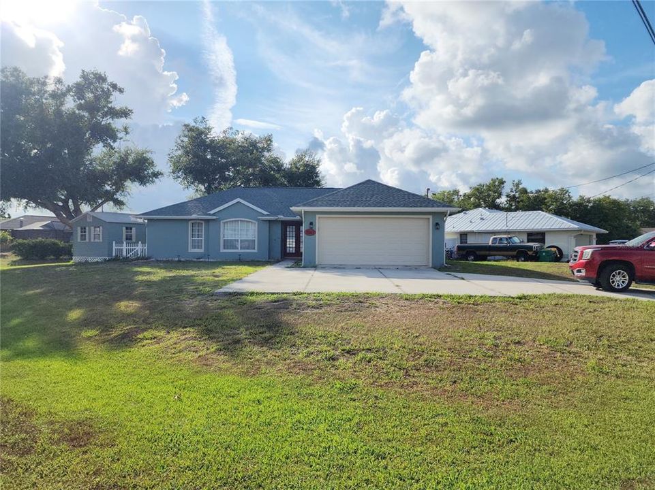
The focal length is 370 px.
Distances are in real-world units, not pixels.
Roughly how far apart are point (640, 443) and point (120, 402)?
4893 millimetres

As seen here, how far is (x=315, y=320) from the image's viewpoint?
643 centimetres

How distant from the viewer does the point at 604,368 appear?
4758mm

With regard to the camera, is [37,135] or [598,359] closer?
[598,359]

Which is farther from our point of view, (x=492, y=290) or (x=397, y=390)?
(x=492, y=290)

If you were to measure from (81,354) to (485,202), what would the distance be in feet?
151

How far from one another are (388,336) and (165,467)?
3.53 m

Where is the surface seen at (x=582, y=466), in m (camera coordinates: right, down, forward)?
(1.97, 1.72, 2.87)

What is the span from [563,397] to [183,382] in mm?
4250

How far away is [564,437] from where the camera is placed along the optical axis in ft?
10.7

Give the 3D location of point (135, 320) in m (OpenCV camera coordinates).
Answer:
(-3.59, 1.41, 6.95)

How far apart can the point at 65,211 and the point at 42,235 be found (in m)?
16.6

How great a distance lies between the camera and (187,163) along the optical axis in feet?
114

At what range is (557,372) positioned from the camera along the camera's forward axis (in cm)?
461

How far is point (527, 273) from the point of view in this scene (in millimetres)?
13648

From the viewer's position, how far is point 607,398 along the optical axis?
13.1 feet

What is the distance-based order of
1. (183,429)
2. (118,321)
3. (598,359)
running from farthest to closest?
(118,321)
(598,359)
(183,429)

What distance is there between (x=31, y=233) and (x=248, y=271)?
40.3 metres

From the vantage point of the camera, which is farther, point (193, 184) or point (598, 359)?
point (193, 184)

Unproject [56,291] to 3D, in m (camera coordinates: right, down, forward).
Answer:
(-7.71, 1.33, 10.57)

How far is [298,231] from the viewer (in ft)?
66.5

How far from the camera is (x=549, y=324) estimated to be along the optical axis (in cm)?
626

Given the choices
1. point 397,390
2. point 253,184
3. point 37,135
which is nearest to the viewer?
point 397,390
